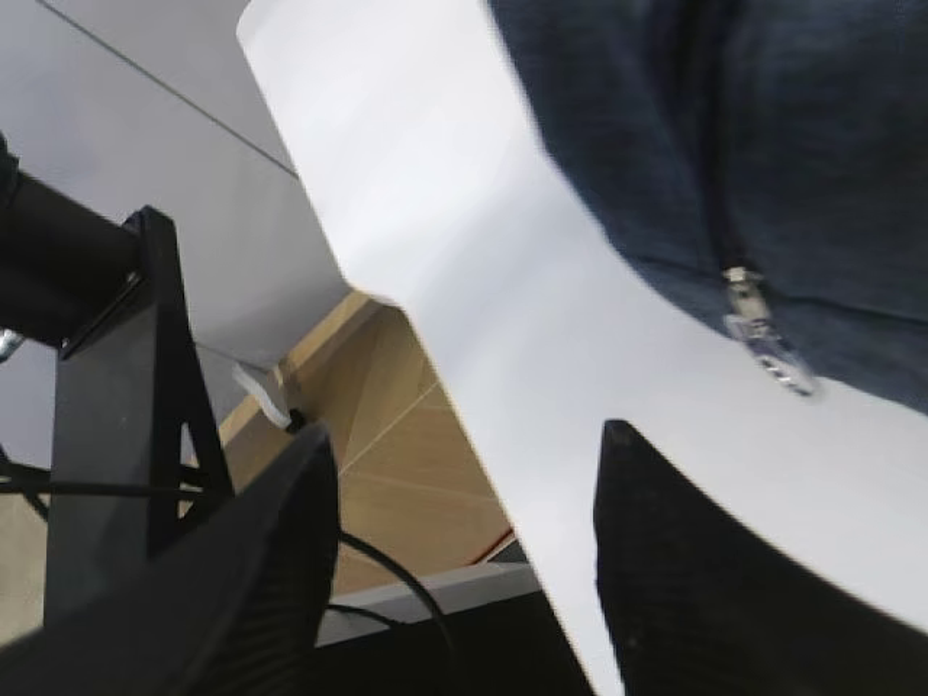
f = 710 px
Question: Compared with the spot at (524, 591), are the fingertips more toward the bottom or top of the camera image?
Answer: top

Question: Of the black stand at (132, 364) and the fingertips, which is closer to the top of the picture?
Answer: the black stand at (132, 364)

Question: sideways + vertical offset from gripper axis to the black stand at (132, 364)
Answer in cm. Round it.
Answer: 22 cm to the left, 15 cm down

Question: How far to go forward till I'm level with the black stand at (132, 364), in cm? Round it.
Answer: ~34 cm

